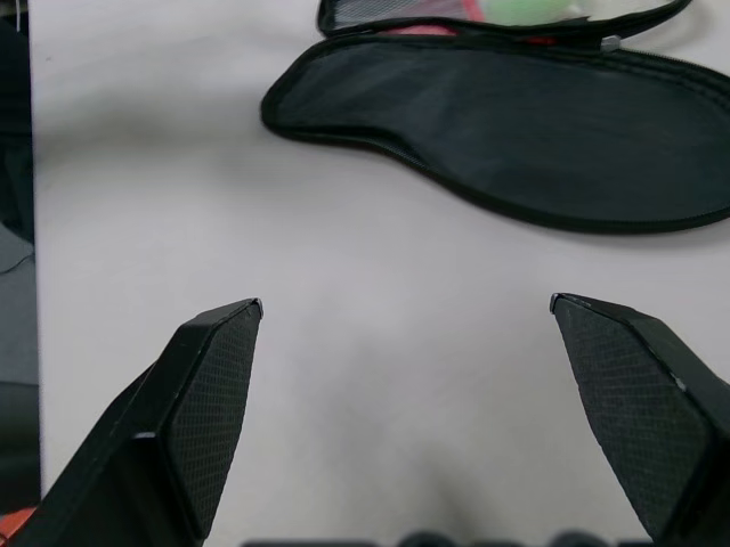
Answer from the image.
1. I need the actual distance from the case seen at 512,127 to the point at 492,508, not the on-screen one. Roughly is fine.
8 inches
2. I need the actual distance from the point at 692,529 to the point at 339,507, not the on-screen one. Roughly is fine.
4 inches
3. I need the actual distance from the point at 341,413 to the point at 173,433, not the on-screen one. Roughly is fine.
4 inches
